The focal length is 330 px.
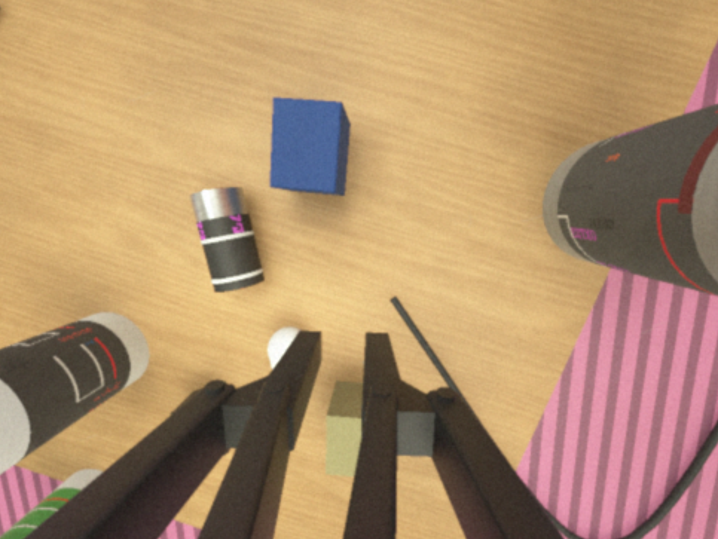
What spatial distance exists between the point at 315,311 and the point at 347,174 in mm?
78

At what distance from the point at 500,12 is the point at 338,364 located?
0.20 meters

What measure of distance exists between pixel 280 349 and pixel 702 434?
236mm

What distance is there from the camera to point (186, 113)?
6.75 inches

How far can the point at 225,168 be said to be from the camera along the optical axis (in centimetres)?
17.5

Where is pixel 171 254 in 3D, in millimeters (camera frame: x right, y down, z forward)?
(-108, -9, 187)

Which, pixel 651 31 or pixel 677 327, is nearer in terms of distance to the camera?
pixel 651 31

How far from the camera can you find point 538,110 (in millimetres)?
159

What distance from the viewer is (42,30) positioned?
0.17 m

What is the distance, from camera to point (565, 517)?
0.20 meters

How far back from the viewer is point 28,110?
0.18m

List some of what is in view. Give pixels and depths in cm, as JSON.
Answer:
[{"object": "block", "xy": [309, 146], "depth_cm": 13.5}, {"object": "battery", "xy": [228, 238], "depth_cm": 15.7}, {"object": "bottle", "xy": [49, 386], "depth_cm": 14.1}, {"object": "cube", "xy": [344, 428], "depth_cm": 16.2}]

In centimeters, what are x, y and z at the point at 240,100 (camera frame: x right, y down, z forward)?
(-6.2, -8.8, 16.8)

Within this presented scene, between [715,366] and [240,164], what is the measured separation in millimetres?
276

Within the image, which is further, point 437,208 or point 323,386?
point 323,386

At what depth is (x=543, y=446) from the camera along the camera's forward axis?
0.19m

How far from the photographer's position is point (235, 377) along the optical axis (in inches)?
7.80
